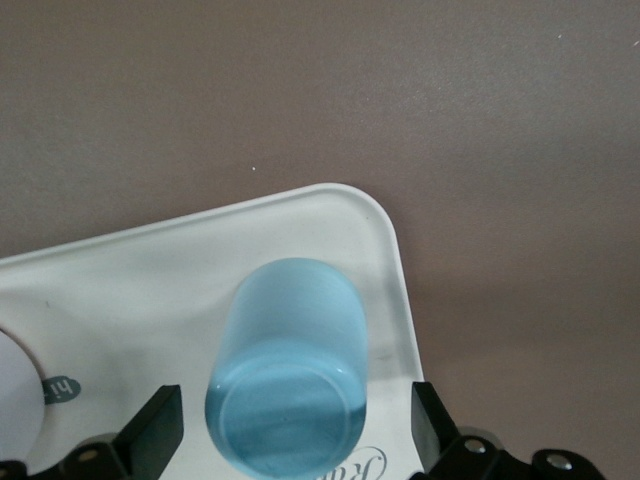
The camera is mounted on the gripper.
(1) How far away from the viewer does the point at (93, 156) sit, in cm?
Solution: Somewhere near 19.4 cm.
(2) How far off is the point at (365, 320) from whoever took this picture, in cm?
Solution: Maybe 20.8 cm.
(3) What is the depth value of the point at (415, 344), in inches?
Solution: Looks like 8.5 in.
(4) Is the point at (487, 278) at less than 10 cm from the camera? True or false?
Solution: False.
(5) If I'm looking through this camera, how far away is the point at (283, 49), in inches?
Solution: The point at (283, 49) sits about 7.4 in away.
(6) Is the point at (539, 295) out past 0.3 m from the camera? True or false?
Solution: False.
